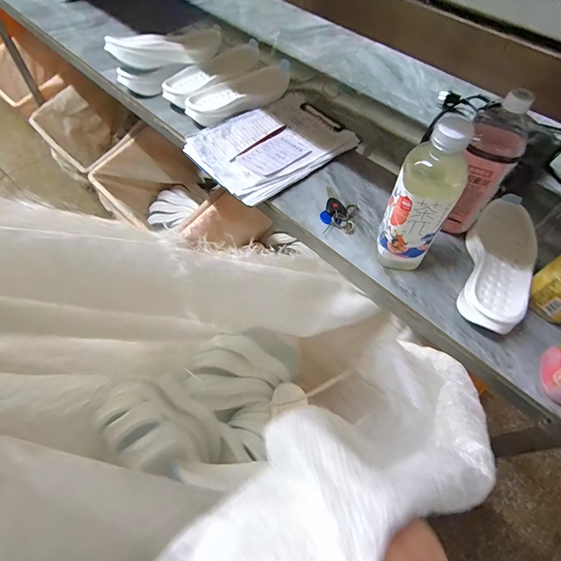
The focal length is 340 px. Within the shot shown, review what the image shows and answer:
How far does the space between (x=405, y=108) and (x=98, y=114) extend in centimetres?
146.5

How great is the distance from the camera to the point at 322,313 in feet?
1.868

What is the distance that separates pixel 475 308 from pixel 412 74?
679 mm

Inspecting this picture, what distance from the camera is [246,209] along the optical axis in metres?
1.195

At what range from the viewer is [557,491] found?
4.116 feet

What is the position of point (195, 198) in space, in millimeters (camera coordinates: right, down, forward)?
(-412, -397, 1664)

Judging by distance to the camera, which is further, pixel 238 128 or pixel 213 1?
pixel 213 1

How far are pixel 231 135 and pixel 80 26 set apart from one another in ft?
2.359

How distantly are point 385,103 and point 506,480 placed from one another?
135.5cm

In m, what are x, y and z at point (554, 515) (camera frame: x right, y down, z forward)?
(0.988, 0.847, 1.237)

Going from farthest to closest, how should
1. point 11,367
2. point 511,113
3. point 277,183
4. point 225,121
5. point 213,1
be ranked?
point 213,1 > point 225,121 > point 277,183 > point 511,113 > point 11,367

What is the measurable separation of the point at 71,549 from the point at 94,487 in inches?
1.21

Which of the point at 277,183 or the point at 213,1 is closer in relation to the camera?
the point at 277,183

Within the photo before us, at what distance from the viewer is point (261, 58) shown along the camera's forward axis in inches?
33.49

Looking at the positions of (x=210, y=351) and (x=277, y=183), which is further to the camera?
(x=210, y=351)

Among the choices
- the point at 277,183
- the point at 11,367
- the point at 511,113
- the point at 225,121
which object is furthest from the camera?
the point at 225,121

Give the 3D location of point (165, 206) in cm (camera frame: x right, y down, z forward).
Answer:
(-52.5, -33.8, 156.7)

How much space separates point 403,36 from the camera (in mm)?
1580

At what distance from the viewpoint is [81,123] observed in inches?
63.87

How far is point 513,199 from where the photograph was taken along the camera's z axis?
0.585 metres

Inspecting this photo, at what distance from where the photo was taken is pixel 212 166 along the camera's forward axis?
65.8 cm

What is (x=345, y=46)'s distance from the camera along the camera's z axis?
3.064 feet

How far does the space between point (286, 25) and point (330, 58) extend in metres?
0.232
